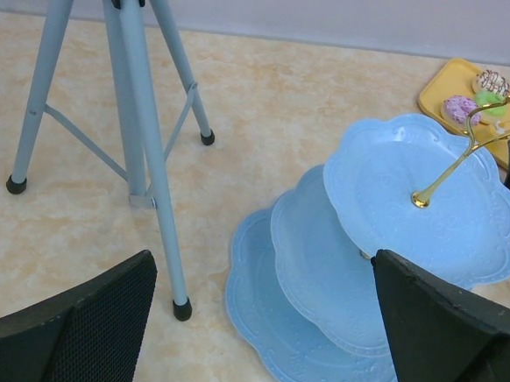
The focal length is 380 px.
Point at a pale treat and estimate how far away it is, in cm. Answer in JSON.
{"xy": [489, 81], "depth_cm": 72.7}
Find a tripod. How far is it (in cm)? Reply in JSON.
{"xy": [128, 69], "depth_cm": 26.4}
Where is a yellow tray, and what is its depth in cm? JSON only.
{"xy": [450, 83], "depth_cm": 74.0}
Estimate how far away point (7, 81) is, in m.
0.520
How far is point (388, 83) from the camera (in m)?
0.705
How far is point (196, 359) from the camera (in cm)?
39.1
